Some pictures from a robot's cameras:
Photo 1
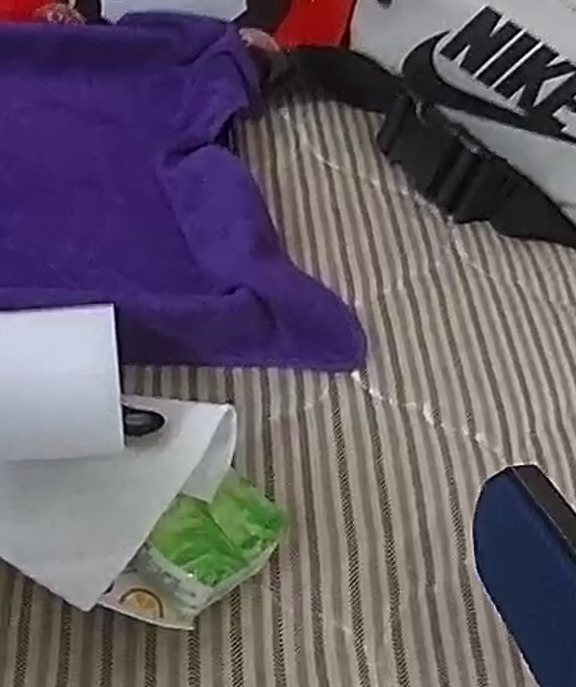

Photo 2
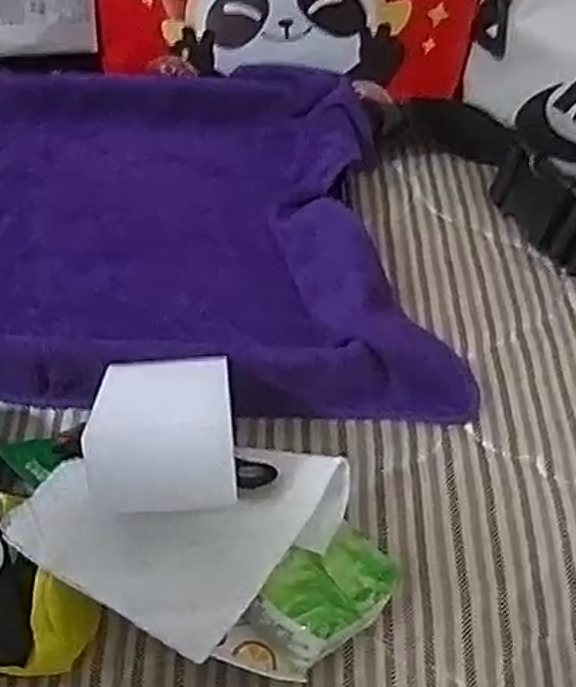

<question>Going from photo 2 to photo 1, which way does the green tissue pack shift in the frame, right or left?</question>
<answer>Left.</answer>
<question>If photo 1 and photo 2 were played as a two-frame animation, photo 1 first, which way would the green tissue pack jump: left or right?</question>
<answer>Right.</answer>
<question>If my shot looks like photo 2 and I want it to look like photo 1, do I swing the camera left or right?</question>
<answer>Right.</answer>
